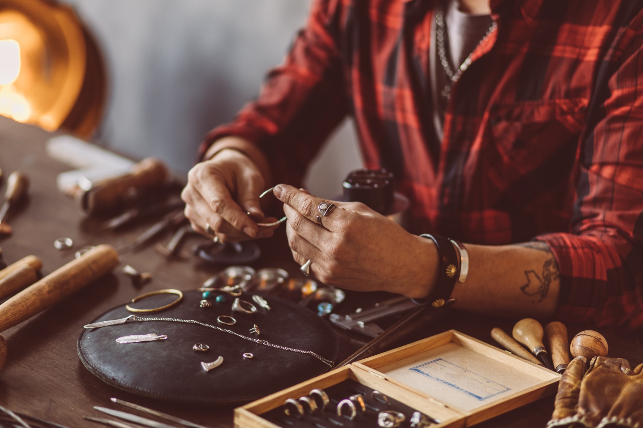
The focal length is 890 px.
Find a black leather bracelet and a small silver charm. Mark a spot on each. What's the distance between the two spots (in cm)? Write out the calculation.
Black leather bracelet: at (443, 273), depth ≈ 86.0 cm
Small silver charm: at (141, 338), depth ≈ 79.7 cm
Gap across the image ≈ 28.5 cm
Depth gap = 86.0 - 79.7 = 6.3 cm
Total distance = √(gap across the image² + depth gap²) = √(28.5² + 6.3²) = 29.2 cm
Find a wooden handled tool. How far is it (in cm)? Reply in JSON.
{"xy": [123, 187], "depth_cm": 121.0}
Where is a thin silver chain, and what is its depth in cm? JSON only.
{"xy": [237, 334], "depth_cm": 81.3}
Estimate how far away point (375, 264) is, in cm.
82.7
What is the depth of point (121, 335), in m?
0.81
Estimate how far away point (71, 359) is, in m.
0.80
